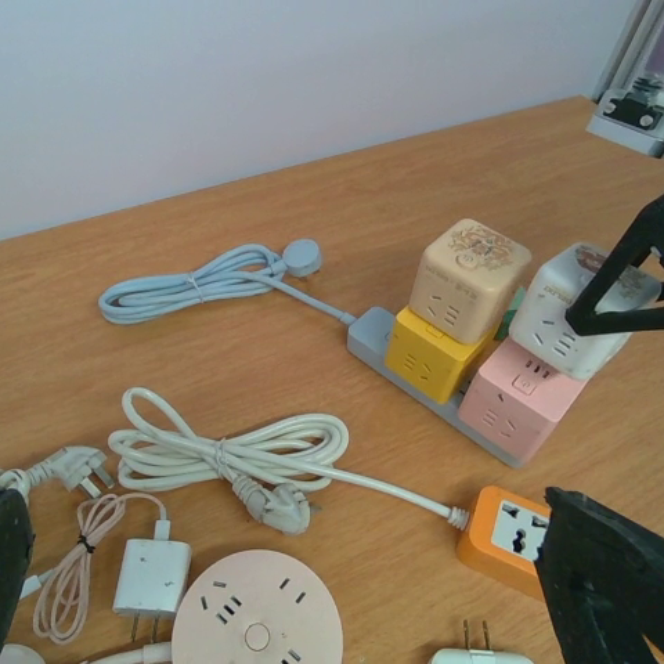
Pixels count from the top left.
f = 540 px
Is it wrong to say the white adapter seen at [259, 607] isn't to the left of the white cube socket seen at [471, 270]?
yes
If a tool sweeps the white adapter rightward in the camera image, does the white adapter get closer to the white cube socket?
yes
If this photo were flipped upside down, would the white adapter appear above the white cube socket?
yes
